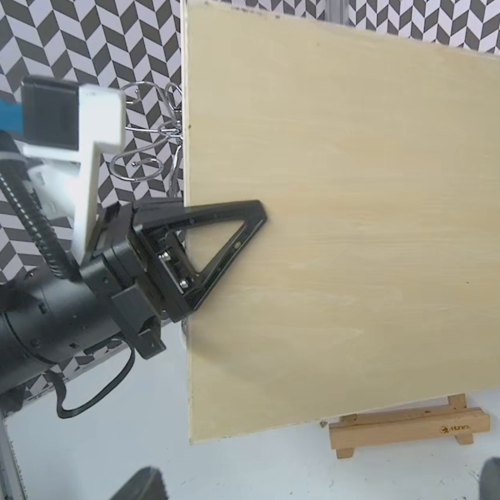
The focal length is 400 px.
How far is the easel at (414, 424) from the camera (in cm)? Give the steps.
True size ≈ 19.5 cm
Edges: (329, 434), (489, 416)
Size in the image = √((489 − 329)² + (434 − 416)²) = 161 px
Distance = focal length × true size ÷ size in the image = 400 × 19.5 ÷ 161 = 48.4 cm
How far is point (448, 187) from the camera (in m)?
0.303
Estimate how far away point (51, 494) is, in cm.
49.9
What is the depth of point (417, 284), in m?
0.329
